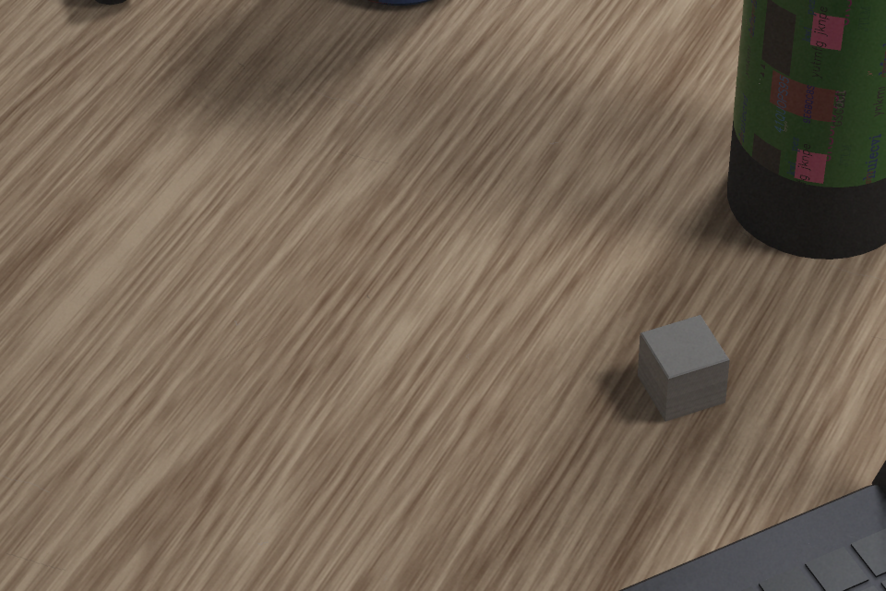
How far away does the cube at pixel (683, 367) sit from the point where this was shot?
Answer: 84.7 cm
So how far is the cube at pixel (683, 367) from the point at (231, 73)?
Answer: 27.6 cm
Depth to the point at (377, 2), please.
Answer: 103.7 cm
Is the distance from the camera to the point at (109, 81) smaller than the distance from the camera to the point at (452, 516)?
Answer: No
